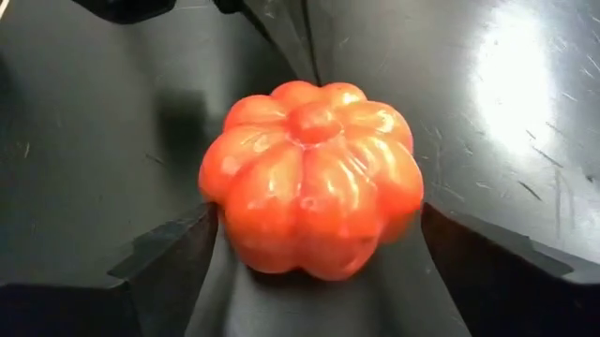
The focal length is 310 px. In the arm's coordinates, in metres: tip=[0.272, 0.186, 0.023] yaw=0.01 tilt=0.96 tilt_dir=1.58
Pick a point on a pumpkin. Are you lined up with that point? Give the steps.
Pumpkin: at (314, 178)
Spot straight below the gripper: (328, 217)
Error right in the image ≈ -0.005 m
Error up in the image ≈ 0.009 m
Image right, in the arm's axes = (cos(yaw), sin(yaw)) = (cos(0.01), sin(0.01)) = (1.000, 0.010)
Image up, in the arm's axes = (-sin(yaw), cos(yaw)) = (-0.010, 1.000)
Move = error right · image right + error up · image up = -0.005 · (1.000, 0.010) + 0.009 · (-0.010, 1.000) = (-0.005, 0.009) m
Goal = tip + move = (0.272, 0.186) + (-0.005, 0.009) = (0.267, 0.195) m
Distance to move = √((-0.005)² + 0.009²) = 0.010 m
Lined up (within 0.02 m)? 0.010 < 0.02, so yes
